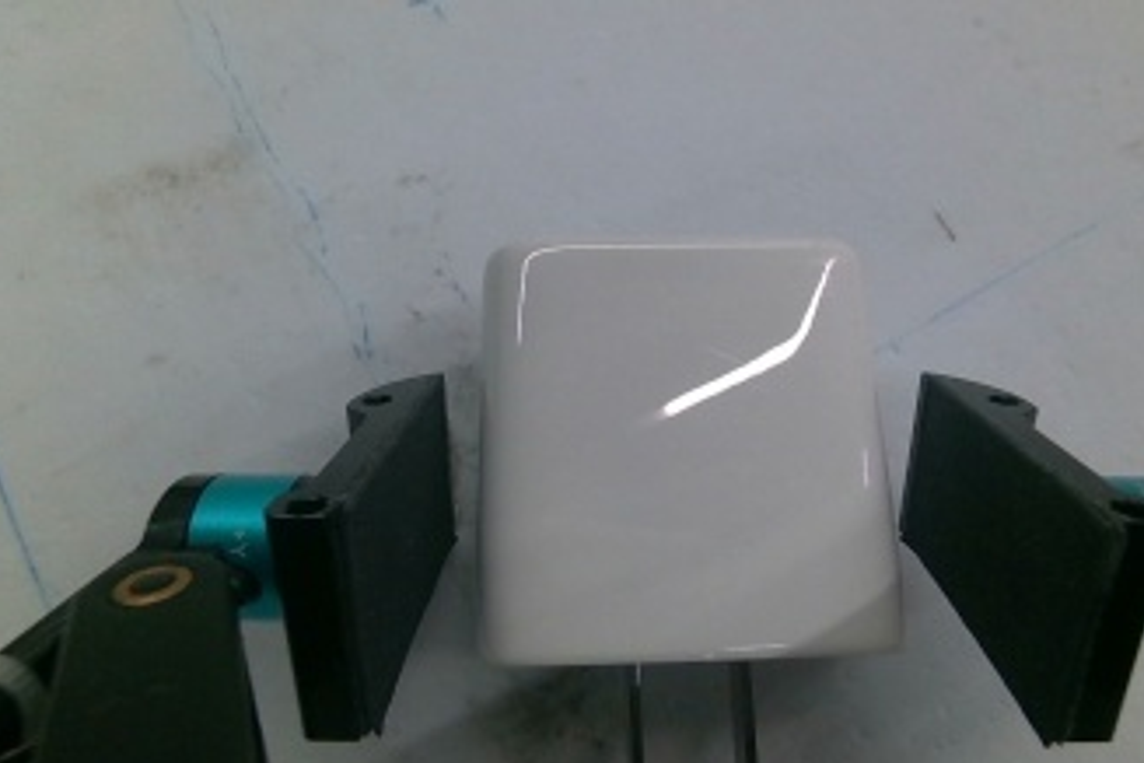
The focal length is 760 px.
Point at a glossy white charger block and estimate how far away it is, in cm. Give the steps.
Pixel: (687, 523)
Opposite edges: (683, 247), (690, 660)
Span in the image = sqrt((690 - 683)^2 + (660 - 247)^2) = 413 px
True span ≈ 4.2 cm
Distance = focal length * true span / span in the image = 760 * 4.2 / 413 = 7.7 cm
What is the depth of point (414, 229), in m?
0.121
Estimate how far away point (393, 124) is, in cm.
12.6
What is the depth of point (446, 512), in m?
0.092
